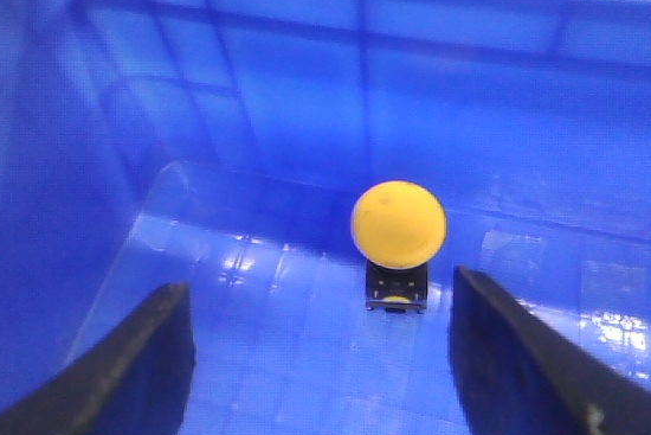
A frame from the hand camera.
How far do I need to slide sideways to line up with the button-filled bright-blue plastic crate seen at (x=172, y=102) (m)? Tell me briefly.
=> Just about 0.076 meters to the left.
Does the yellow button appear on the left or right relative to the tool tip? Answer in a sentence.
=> I'd say right.
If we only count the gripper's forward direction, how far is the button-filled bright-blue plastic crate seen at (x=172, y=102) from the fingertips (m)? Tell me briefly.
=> Around 0.199 meters to go.
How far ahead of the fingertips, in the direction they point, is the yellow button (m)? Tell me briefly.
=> 0.119 meters more.
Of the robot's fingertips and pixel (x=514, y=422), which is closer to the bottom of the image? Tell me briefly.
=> Pixel (x=514, y=422) is closer to the bottom edge than the robot's fingertips.
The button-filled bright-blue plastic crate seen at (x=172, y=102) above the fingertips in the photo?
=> Yes.
